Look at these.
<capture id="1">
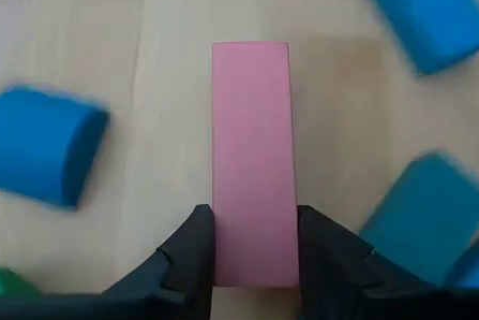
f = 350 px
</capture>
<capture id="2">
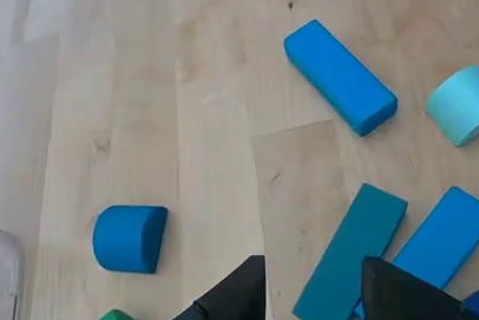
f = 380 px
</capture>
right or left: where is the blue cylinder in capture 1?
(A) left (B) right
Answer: (A) left
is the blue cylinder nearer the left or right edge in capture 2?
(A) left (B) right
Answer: (A) left
